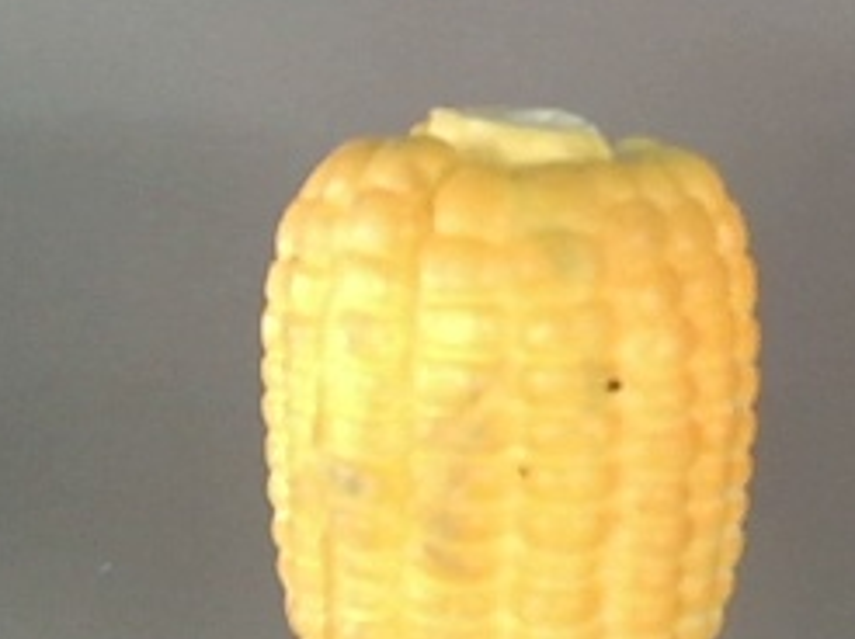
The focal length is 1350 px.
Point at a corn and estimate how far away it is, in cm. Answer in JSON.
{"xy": [512, 300], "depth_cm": 11.7}
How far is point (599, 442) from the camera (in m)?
0.12
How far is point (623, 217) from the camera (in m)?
0.12
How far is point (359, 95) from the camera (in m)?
0.32
